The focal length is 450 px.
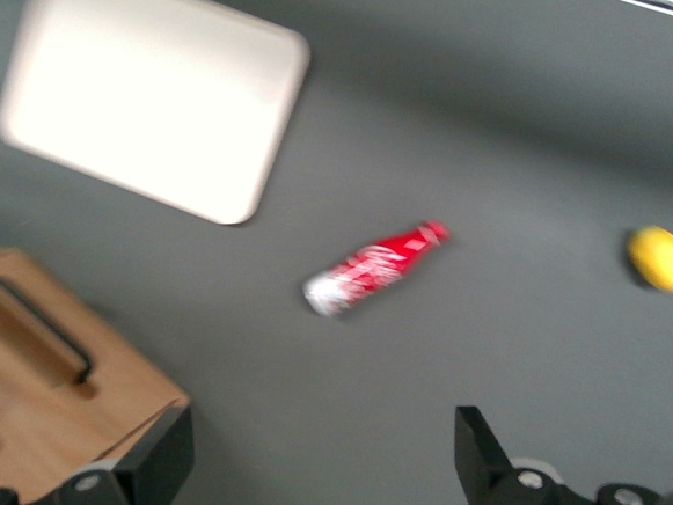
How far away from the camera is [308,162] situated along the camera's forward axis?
602 mm

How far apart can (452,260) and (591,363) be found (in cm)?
23.3

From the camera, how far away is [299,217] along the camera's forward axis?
60.8 cm

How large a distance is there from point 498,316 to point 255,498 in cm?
43.6

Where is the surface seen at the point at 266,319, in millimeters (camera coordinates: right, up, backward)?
(-96, -93, -623)

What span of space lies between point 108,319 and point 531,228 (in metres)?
0.602

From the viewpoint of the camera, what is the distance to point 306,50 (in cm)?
59.1

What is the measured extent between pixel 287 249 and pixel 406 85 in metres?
0.267

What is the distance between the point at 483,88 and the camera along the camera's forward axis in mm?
573

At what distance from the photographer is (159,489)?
116mm

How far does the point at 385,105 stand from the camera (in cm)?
58.7

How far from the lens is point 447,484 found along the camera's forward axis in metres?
0.614

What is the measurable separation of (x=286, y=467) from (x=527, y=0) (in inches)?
27.83

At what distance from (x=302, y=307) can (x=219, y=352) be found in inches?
5.42

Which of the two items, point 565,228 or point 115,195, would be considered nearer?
point 565,228

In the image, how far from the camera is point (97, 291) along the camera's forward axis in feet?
2.113

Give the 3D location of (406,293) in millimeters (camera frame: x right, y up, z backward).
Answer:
(94, -56, -601)

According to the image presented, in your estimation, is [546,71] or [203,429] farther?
[203,429]

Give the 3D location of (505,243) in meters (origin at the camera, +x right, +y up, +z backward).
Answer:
(0.223, 0.011, -0.584)

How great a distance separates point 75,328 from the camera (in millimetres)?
593
